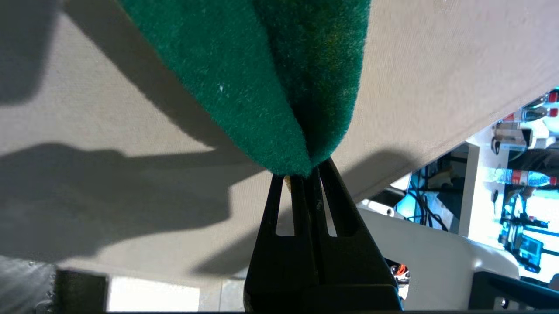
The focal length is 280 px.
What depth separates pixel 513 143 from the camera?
121.3cm

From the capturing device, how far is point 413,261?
0.260 m

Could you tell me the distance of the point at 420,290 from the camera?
0.806ft

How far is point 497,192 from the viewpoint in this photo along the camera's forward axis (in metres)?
1.269

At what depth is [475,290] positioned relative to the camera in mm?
208

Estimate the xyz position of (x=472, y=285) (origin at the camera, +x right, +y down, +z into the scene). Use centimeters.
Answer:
(14.3, 9.2, 21.0)

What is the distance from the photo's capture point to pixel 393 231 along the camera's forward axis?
290 mm

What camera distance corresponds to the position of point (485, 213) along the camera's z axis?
1218 mm

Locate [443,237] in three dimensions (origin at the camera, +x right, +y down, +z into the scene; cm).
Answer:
(13.9, 6.4, 24.0)

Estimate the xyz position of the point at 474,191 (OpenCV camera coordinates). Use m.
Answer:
(0.775, 0.116, 1.125)

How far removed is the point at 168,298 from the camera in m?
0.312

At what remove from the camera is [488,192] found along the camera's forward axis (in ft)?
3.987
